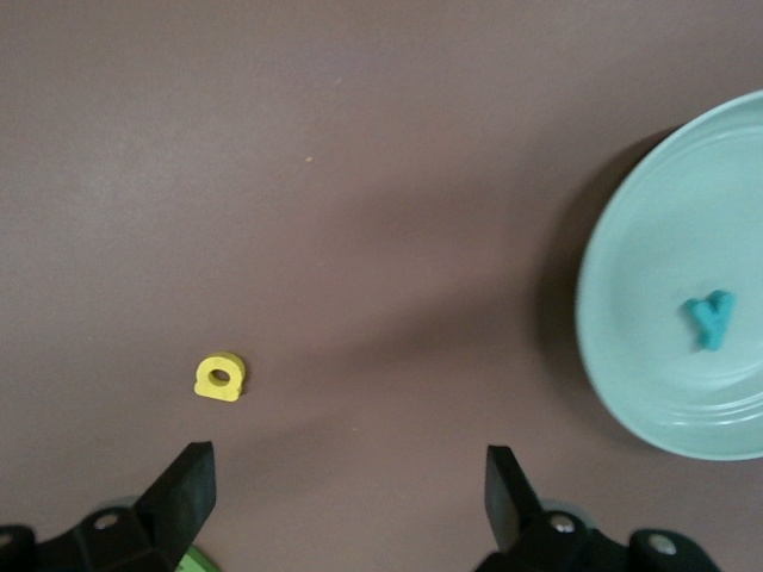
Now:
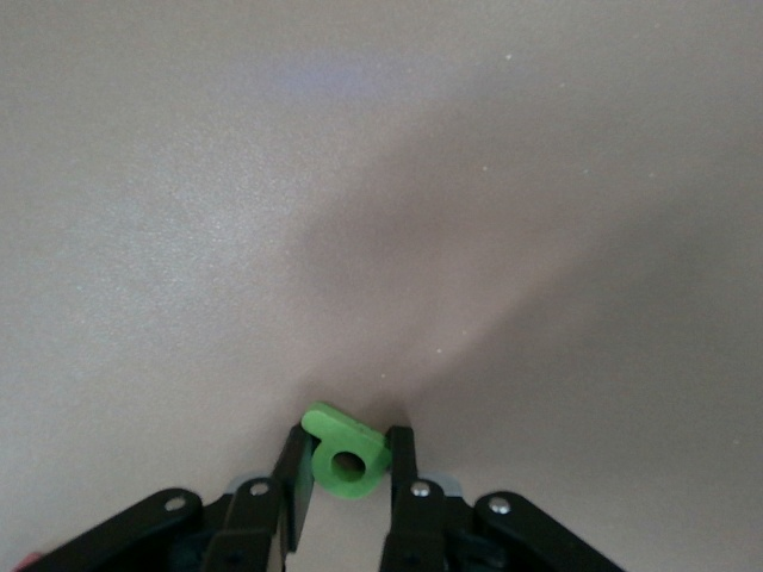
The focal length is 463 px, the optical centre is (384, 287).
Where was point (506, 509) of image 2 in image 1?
on the gripper
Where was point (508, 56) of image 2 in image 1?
[355, 428]
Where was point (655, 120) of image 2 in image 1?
[415, 475]
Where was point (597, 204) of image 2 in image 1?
[376, 502]
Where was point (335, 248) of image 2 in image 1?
[239, 484]
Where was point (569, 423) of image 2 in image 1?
out of view
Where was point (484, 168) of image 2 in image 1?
[327, 471]
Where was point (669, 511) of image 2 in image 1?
out of view
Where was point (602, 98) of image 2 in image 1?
[394, 458]
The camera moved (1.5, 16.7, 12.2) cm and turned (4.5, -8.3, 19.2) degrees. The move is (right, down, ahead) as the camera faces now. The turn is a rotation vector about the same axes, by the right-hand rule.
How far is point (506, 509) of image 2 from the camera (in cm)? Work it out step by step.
Same point in image 1: it moves with the camera, so can't triangulate
Depth by eye ≈ 10.7 cm
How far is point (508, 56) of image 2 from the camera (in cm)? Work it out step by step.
Same point in image 1: (355, 428)
Lens distortion: small
With the camera's turn undone = (355, 428) rotated by (-4.5, 8.3, -19.2) degrees = (477, 460)
Shift in y = 460 - 56 = 404 px
Pixels from centre = 460 - 287 = 173 px
Depth = (focal length * move down - pixels from centre * move ahead) / shift = (463 * 16.7 - 173 * 12.2) / 404 = (7732.1 - 2110.6) / 404 = 5621.5 / 404 = 13.9 cm
